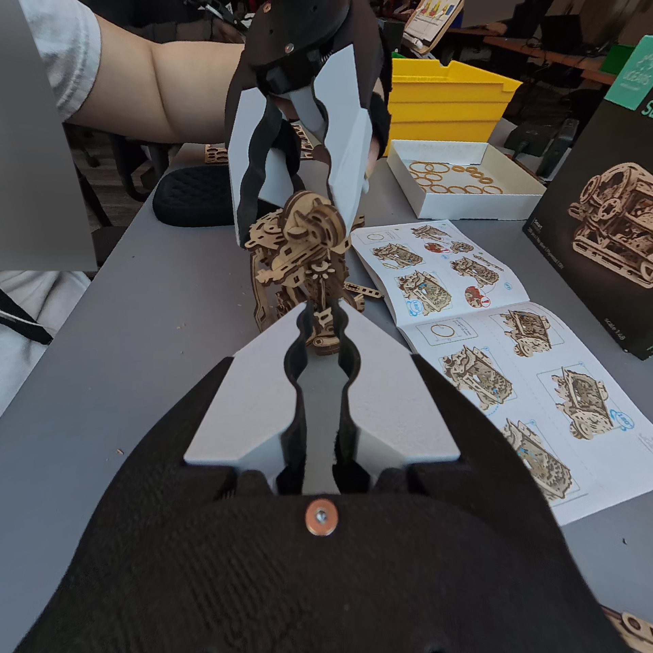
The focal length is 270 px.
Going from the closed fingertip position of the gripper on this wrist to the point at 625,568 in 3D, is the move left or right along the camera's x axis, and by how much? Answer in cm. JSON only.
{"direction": "right", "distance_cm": 15.6}

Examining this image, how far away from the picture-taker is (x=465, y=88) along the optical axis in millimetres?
422

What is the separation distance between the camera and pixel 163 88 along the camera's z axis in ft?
1.03

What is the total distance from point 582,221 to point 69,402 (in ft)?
1.49

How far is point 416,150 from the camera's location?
0.46 m

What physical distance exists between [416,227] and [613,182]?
170mm

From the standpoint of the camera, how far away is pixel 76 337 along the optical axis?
0.21m

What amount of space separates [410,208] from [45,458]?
1.385 ft

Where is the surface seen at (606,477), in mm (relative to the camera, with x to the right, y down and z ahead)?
(172, 92, 168)

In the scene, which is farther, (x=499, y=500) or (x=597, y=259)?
(x=597, y=259)

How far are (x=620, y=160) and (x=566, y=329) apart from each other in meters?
0.15

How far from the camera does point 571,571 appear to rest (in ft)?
0.15

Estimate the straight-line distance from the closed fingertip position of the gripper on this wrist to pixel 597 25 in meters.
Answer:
6.75

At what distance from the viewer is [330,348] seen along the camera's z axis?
186 mm

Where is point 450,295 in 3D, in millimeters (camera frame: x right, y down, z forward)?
(114, -28, 250)

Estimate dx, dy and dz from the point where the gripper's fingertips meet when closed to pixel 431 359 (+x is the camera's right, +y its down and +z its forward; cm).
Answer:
(8.1, 3.8, 5.5)

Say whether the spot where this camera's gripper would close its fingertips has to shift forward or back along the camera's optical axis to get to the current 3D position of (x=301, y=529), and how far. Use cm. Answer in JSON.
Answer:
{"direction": "back", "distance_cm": 10.4}

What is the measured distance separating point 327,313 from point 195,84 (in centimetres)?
32.7

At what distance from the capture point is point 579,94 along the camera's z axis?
169.6cm

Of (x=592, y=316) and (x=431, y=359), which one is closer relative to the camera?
(x=431, y=359)

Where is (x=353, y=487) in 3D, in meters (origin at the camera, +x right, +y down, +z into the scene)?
(0.015, 0.093, 0.158)

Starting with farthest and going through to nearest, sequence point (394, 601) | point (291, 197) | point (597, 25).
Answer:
point (597, 25), point (291, 197), point (394, 601)

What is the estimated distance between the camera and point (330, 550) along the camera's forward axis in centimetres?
4.6

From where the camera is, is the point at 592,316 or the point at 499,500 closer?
the point at 499,500

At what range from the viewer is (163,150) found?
0.89m

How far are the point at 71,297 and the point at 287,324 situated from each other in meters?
0.34

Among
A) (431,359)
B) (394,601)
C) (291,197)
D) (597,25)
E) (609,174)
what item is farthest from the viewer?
(597,25)
